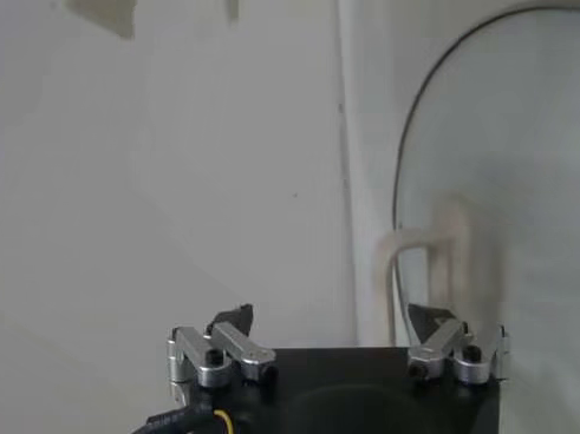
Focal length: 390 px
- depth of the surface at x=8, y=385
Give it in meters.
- 0.522 meters
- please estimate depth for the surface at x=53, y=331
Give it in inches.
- 20.2 inches
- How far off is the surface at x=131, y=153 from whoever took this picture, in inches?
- 18.8 inches
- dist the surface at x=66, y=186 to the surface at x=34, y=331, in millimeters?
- 197 millimeters
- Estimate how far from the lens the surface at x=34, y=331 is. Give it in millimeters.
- 511 millimeters
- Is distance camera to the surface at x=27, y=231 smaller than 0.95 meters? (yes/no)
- Yes
